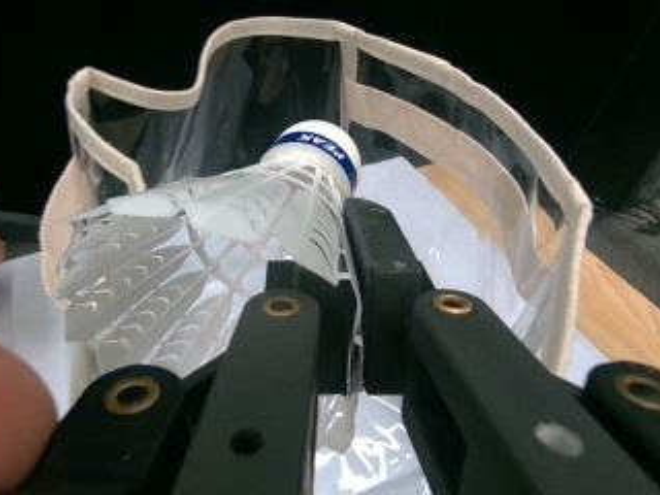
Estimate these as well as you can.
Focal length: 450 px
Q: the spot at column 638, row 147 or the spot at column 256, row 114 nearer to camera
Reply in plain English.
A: The spot at column 638, row 147 and the spot at column 256, row 114 differ in depth, and the closer of them is the spot at column 256, row 114.
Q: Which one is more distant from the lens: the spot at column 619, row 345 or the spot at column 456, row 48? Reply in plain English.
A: Of the pair the spot at column 619, row 345 and the spot at column 456, row 48, the one farther out is the spot at column 456, row 48.
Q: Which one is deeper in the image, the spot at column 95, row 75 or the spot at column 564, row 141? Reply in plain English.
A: Ranking the spot at column 564, row 141 and the spot at column 95, row 75 by depth, the farther comes out as the spot at column 564, row 141.
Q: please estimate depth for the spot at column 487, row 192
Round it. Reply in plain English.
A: Relative to the camera, the spot at column 487, row 192 sits at a depth of 25 cm.
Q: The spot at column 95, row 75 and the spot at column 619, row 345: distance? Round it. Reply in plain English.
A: The Euclidean distance from the spot at column 95, row 75 to the spot at column 619, row 345 measures 44 cm.
